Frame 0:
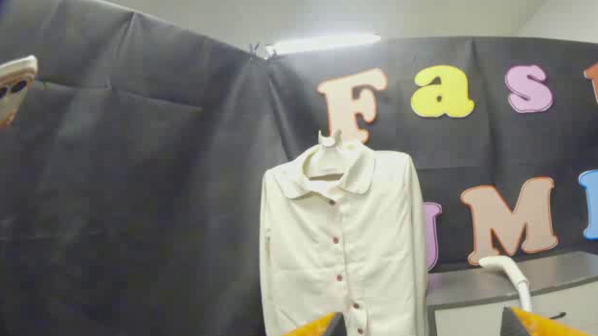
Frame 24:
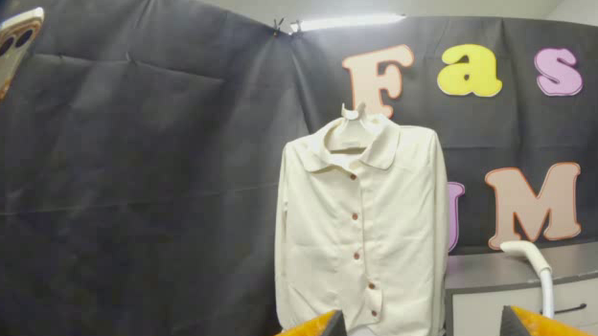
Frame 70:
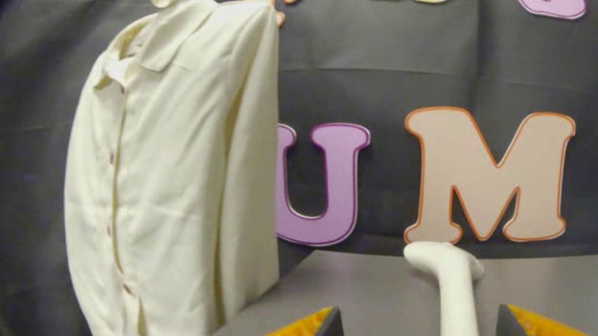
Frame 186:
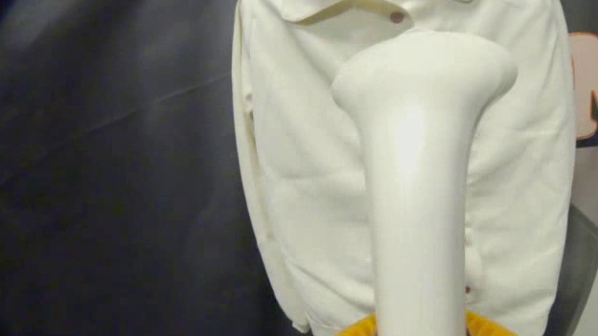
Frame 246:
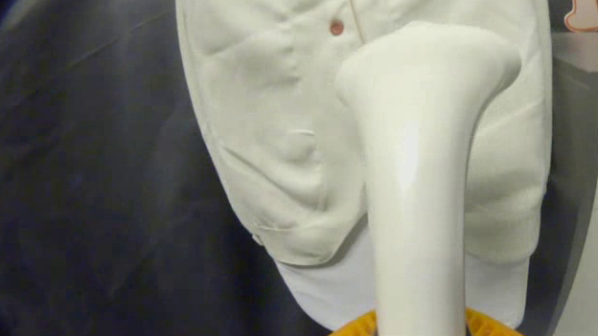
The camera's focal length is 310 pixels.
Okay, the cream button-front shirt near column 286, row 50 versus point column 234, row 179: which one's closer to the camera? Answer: The cream button-front shirt near column 286, row 50.
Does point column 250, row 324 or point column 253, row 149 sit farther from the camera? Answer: Point column 250, row 324.
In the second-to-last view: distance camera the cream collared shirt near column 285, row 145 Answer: 166 millimetres.
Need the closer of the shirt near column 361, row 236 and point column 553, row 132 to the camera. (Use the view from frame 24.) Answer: The shirt near column 361, row 236.
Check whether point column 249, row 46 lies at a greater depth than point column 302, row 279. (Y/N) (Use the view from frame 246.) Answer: N.
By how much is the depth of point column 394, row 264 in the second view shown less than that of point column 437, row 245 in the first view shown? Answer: 352 millimetres.
